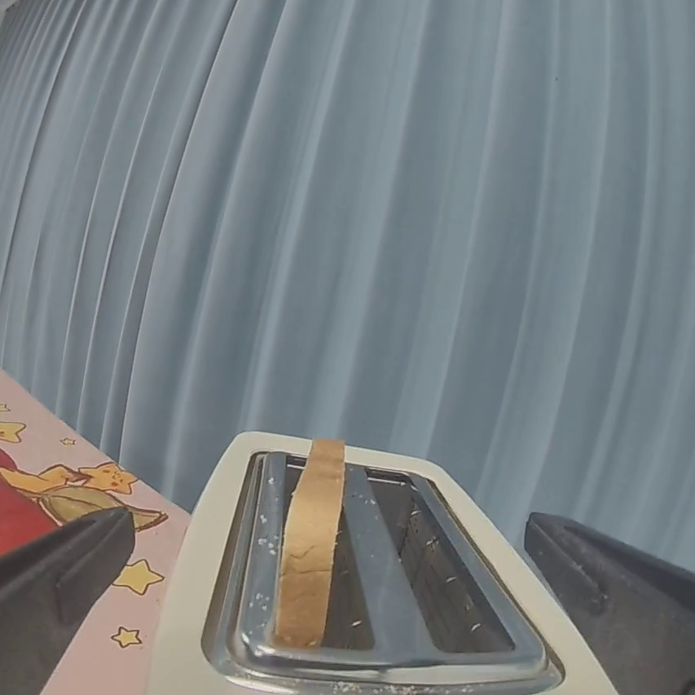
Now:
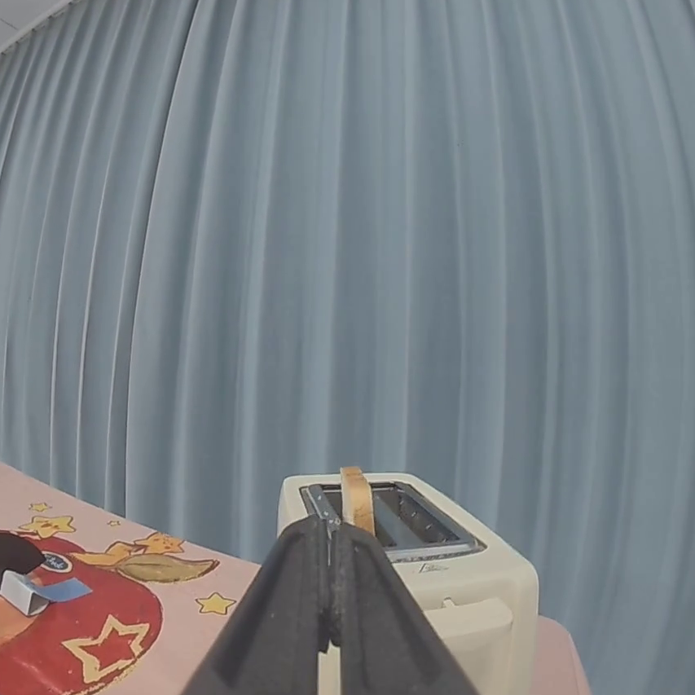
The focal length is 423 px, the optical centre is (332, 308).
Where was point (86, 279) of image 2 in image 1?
[123, 184]
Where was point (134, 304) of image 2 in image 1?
[165, 214]
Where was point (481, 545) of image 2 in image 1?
[556, 663]
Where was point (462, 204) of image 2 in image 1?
[549, 147]
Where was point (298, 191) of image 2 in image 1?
[360, 109]
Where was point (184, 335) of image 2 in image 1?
[211, 253]
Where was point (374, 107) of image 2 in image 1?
[461, 28]
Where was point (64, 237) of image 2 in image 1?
[108, 140]
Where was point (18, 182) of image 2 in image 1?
[72, 83]
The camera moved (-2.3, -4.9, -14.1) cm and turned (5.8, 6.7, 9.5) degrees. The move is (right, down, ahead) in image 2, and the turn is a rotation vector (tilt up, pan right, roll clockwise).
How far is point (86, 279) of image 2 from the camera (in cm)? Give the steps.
Same point in image 1: (123, 184)
Lens distortion: too large to triangulate
Depth ≈ 136.9 cm
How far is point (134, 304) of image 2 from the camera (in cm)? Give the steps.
Same point in image 1: (165, 214)
Lens distortion: too large to triangulate
Depth ≈ 123.4 cm
